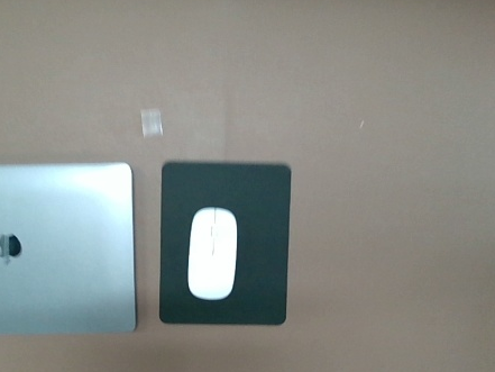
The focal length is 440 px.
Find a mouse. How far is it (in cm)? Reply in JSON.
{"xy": [212, 232], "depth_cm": 55.3}
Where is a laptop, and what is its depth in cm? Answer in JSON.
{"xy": [1, 248], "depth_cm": 54.3}
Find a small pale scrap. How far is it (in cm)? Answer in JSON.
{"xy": [150, 116], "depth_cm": 54.1}
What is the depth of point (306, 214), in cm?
55.4
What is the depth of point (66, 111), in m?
0.539
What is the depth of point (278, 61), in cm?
53.9
